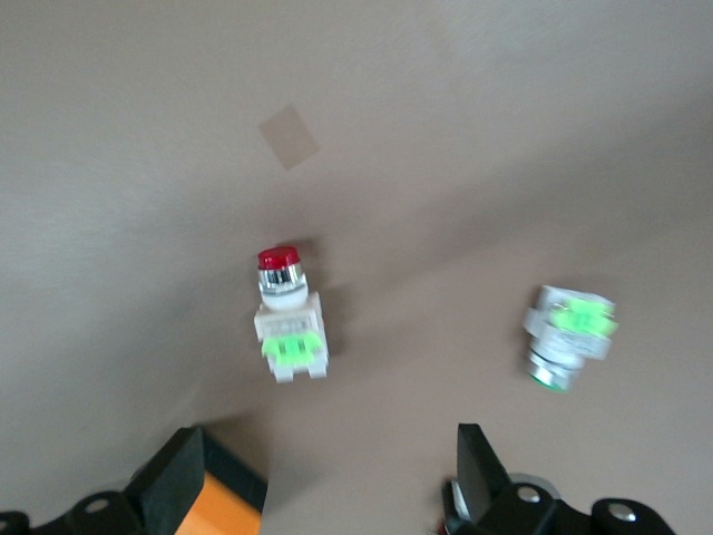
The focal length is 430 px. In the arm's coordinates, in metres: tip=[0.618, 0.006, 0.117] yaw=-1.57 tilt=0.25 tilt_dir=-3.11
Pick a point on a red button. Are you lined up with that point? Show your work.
Red button: pixel (279, 256)
Where the gripper would land: (341, 305)
Offset right in the picture ≈ -0.034 m
Offset up in the picture ≈ 0.041 m
Picture right, in the arm's axes = (cos(yaw), sin(yaw)) = (cos(-1.57), sin(-1.57)) = (0.001, -1.000)
Picture up, in the arm's axes = (-sin(yaw), cos(yaw)) = (1.000, 0.001)
Move = offset right · picture right + offset up · picture up = -0.034 · (0.001, -1.000) + 0.041 · (1.000, 0.001) = (0.041, 0.034) m
New position = tip + move = (0.618, 0.006) + (0.041, 0.034) = (0.659, 0.040) m
Distance to move = √(0.041² + 0.034²) = 0.053 m
Lined up (within 0.02 m)? 0.053 ≥ 0.02, so no
